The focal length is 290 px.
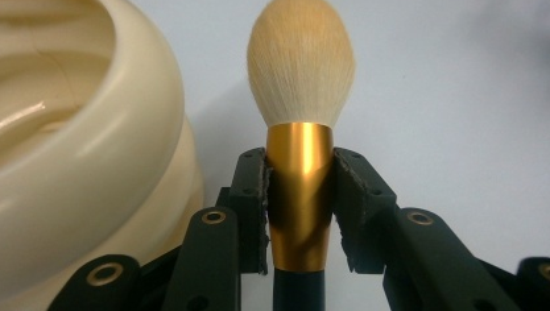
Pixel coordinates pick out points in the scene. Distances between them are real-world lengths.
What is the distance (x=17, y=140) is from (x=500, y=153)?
286 mm

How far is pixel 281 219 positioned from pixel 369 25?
24.1cm

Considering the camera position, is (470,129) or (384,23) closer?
(470,129)

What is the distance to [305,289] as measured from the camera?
0.270 ft

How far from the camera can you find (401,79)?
0.228 m

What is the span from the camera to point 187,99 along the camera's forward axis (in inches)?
7.51

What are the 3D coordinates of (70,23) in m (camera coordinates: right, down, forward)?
(-0.073, -0.048, 0.101)

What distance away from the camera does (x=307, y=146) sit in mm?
84

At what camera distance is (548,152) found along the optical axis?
20.6 centimetres

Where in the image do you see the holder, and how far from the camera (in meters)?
[79,148], 0.058 meters

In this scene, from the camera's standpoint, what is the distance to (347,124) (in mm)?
196

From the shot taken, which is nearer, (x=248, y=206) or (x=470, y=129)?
(x=248, y=206)

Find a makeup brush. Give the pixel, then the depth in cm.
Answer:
(300, 95), 8.3 cm

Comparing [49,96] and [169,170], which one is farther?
[49,96]

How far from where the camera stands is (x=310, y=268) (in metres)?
0.083

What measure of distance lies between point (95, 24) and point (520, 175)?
253 mm

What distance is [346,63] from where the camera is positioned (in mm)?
90

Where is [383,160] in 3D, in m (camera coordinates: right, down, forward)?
(0.070, 0.003, 0.184)

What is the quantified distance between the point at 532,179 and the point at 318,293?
0.194 m
